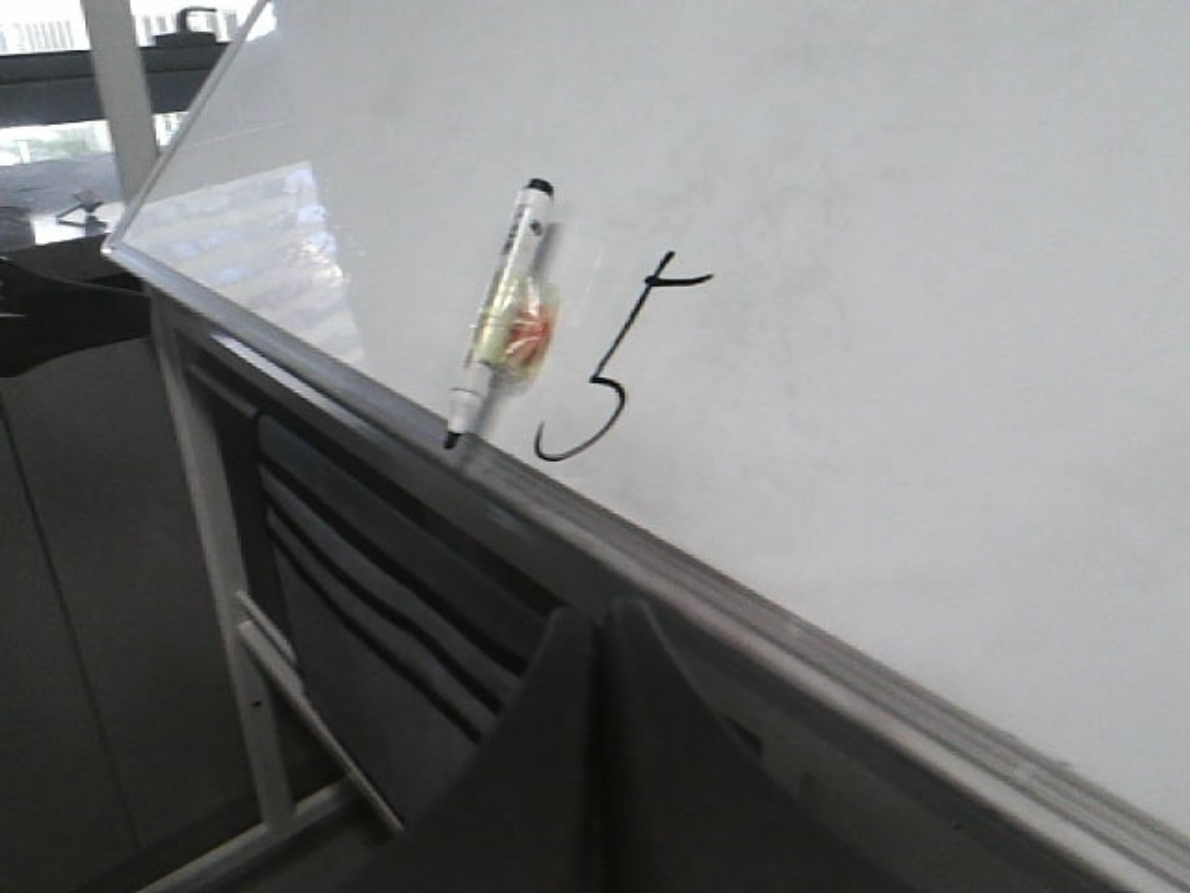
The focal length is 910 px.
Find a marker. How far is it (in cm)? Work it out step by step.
Pixel: (534, 199)
Opposite edges: (455, 444), (544, 181)
Size in the image = √((544 − 455)² + (444 − 181)²) = 278 px
Real size ≈ 12.6 cm
Distance = focal length × real size / size in the image = 910 × 12.6 / 278 = 41.2 cm
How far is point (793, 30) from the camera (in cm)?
38.5
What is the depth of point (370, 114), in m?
0.595
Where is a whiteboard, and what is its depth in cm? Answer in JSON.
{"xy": [912, 419], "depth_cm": 28.5}
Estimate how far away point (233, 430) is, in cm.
84.2
